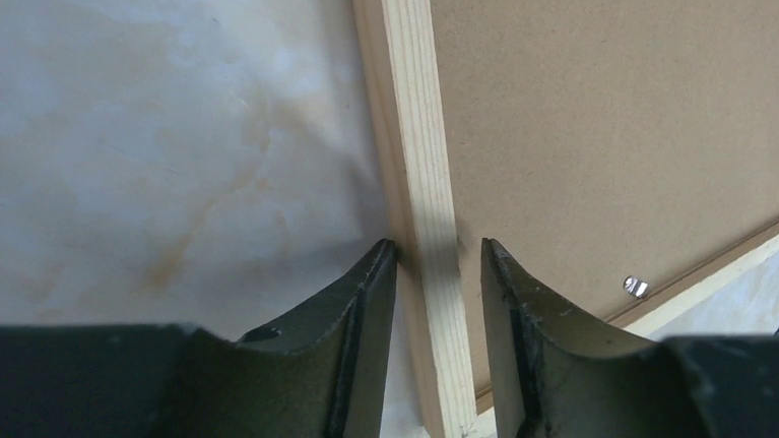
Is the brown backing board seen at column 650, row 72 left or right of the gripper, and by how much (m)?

right: 0.093

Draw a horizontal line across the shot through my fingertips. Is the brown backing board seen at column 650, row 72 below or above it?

above

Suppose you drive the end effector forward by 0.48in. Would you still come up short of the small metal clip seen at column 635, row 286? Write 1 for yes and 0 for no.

1

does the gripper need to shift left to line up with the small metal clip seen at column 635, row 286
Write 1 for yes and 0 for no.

0

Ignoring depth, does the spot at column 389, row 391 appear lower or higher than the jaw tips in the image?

lower

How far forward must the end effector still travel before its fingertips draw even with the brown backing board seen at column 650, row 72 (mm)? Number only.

82

